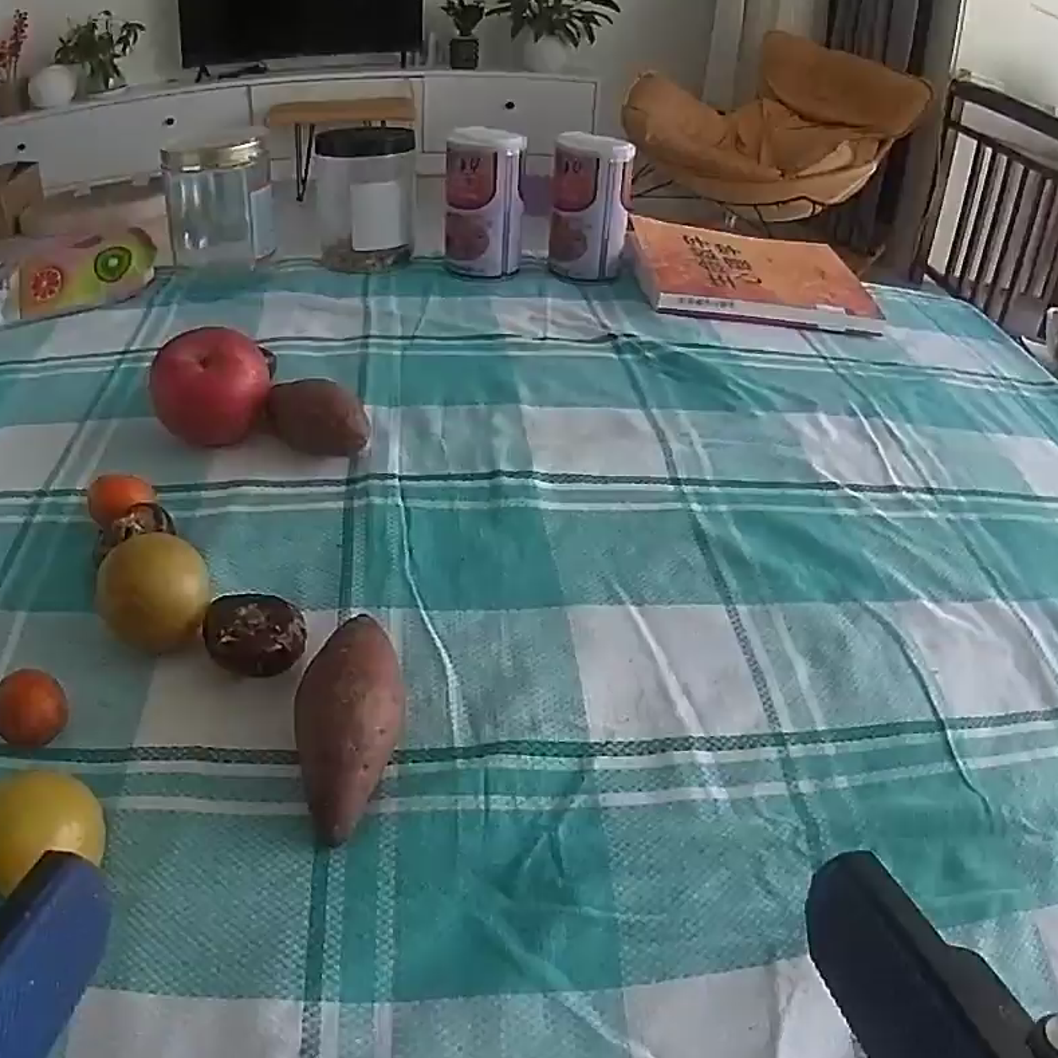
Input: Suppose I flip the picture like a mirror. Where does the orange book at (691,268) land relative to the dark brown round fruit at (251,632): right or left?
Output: Left.
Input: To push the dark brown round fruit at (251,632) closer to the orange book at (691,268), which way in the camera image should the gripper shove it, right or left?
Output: Right.
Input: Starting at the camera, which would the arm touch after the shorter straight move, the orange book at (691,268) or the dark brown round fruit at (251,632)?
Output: The dark brown round fruit.
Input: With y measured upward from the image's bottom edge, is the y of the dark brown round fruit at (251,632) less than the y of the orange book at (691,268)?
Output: Yes.
